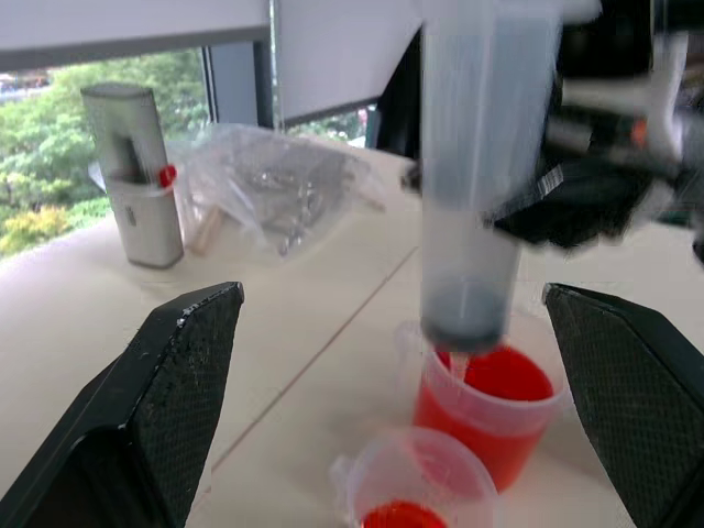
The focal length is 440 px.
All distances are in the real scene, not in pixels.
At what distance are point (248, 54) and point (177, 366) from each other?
3.419ft

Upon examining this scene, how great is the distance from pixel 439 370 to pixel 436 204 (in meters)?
0.138

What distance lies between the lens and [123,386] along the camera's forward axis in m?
0.061

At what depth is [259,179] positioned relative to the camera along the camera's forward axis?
0.478m

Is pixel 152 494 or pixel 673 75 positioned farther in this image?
pixel 673 75

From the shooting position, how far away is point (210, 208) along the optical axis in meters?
0.477

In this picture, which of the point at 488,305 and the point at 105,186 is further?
the point at 105,186

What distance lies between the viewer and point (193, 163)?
1.386 ft

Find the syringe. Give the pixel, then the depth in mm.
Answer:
(479, 165), 135 mm

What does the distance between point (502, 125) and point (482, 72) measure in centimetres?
1.7

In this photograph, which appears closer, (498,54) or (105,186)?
(498,54)

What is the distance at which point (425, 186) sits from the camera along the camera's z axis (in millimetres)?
151

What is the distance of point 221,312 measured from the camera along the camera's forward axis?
90 mm

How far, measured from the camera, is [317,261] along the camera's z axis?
1.611ft

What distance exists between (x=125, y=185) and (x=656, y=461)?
0.453 metres

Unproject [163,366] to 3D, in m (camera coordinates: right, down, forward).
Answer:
(-0.028, 0.015, 0.064)

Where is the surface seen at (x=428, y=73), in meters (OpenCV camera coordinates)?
(0.024, -0.061, 0.134)

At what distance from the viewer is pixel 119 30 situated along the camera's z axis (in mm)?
669
